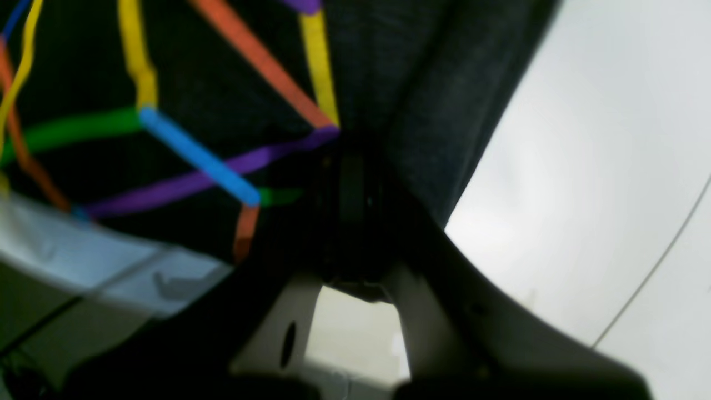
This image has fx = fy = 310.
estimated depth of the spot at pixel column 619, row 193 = 0.120m
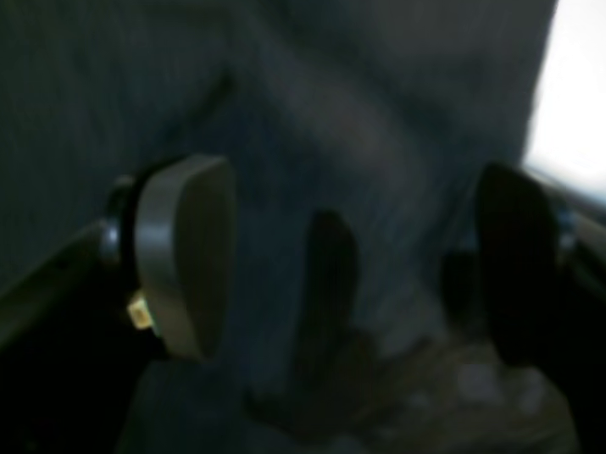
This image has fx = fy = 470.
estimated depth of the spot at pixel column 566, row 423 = 0.172m
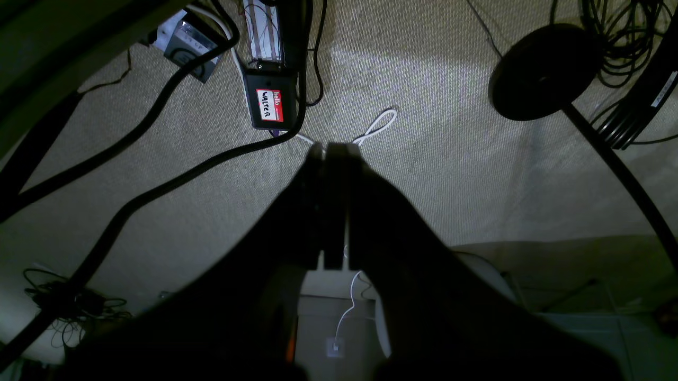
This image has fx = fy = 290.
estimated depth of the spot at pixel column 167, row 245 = 1.099m
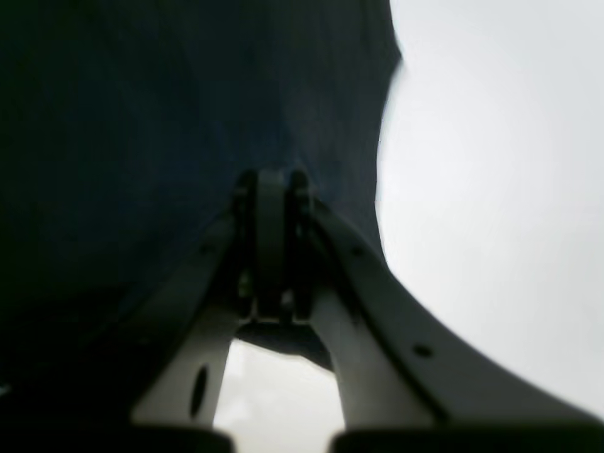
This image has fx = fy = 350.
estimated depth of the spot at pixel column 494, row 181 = 0.243m
